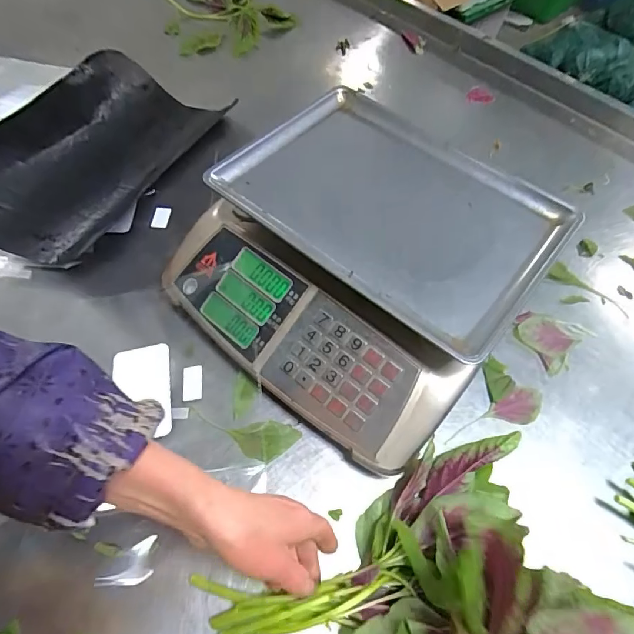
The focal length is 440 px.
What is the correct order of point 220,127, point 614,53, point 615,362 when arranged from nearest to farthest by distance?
point 615,362 → point 220,127 → point 614,53

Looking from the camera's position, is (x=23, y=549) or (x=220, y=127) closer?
(x=23, y=549)

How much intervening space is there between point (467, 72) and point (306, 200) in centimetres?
50.2

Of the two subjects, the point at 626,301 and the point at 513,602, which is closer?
the point at 513,602

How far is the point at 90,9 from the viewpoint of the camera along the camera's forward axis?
0.943 metres

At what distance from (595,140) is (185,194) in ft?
2.205

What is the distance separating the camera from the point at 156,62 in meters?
0.919

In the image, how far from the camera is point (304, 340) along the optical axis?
0.440 meters

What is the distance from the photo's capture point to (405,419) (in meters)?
0.404

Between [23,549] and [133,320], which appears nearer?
[23,549]

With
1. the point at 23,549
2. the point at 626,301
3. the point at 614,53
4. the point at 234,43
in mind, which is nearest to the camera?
the point at 23,549

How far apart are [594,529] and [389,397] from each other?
0.773 feet

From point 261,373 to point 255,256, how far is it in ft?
0.410

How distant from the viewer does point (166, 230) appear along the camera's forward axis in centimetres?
58.2

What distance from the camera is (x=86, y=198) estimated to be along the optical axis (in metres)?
0.578

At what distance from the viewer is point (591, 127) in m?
0.735

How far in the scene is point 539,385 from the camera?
1.607ft

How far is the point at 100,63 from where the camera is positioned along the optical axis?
639 mm

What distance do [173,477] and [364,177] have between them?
1.224ft

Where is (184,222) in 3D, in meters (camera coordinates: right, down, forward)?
(-0.177, -0.127, 0.588)

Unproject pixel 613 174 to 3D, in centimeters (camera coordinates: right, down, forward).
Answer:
(47.0, -22.6, 69.3)

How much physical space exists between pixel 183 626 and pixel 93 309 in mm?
334

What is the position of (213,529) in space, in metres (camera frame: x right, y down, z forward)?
(-0.067, 0.138, 0.284)
